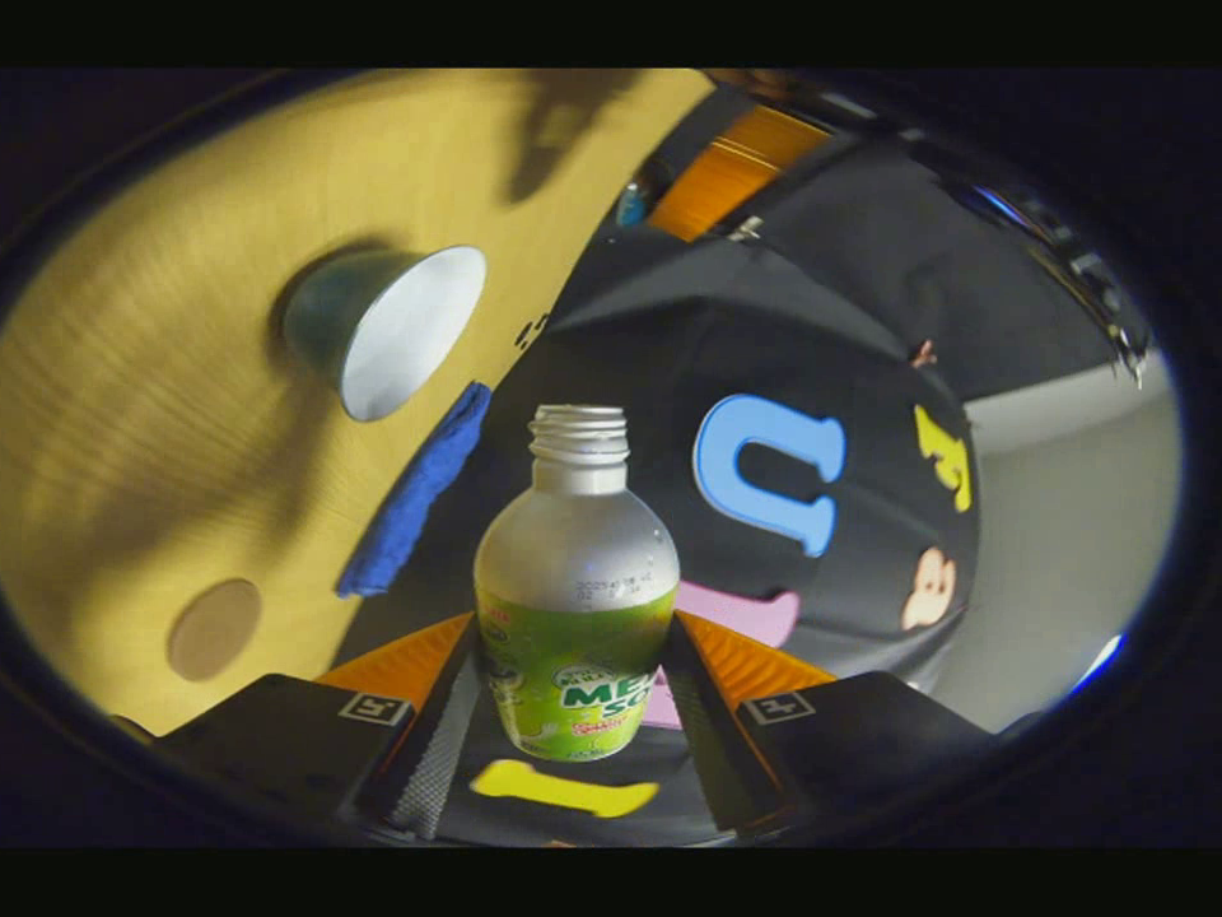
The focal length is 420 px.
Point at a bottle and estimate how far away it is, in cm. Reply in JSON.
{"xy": [574, 555], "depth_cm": 10.7}
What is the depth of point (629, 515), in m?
0.12
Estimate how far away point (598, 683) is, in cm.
11.4
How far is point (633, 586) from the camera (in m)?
0.11
